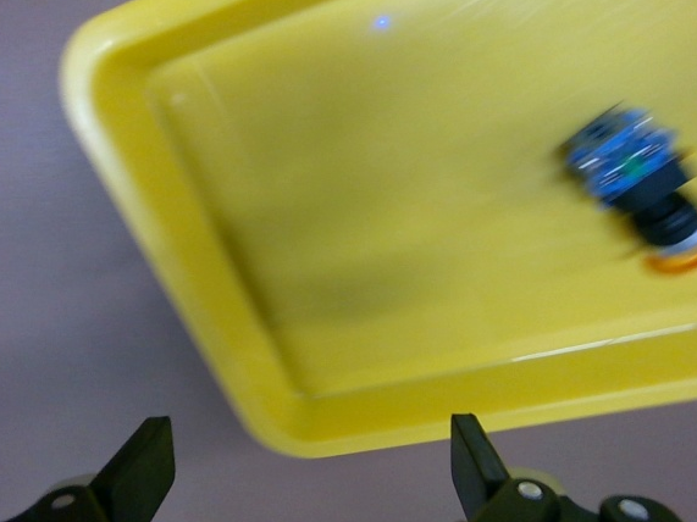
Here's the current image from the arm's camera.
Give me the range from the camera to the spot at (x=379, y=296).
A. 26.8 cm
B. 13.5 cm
A
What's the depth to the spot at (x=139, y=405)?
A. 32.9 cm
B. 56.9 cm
A
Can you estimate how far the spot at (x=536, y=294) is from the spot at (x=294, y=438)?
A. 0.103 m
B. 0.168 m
B
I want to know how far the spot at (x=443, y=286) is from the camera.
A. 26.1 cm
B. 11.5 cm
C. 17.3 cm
A
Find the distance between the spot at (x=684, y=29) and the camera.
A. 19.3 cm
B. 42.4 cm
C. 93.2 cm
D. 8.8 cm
A
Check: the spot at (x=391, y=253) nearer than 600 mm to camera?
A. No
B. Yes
B
